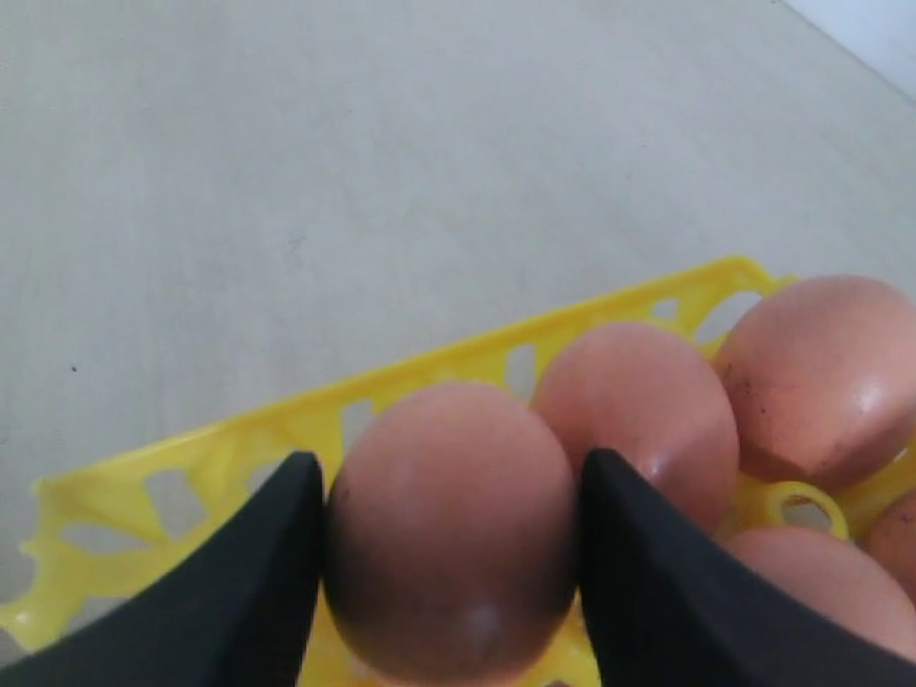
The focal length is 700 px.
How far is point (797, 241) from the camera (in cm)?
27.3
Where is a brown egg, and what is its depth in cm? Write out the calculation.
Location: (450, 566)
Opposite edges: (327, 531), (573, 536)
Apparent size = √((573 − 327)² + (536 − 531)²) = 246 px
Actual size ≈ 3.6 cm
Depth = focal length × actual size ÷ apparent size = 700 × 3.6 ÷ 246 = 10.2 cm
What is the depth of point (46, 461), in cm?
20.2
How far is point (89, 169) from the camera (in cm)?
28.6
